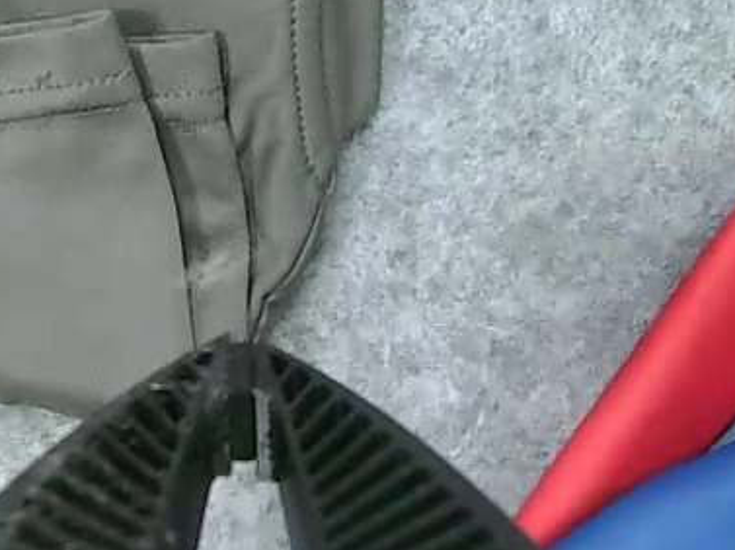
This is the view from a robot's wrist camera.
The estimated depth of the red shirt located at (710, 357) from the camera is 0.225 meters.
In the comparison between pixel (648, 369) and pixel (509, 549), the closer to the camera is pixel (509, 549).
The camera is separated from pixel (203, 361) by 0.130 meters.
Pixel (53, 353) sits 0.215 meters from the camera.
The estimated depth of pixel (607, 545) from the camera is 0.199 meters.
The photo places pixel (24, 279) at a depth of 0.209 meters.
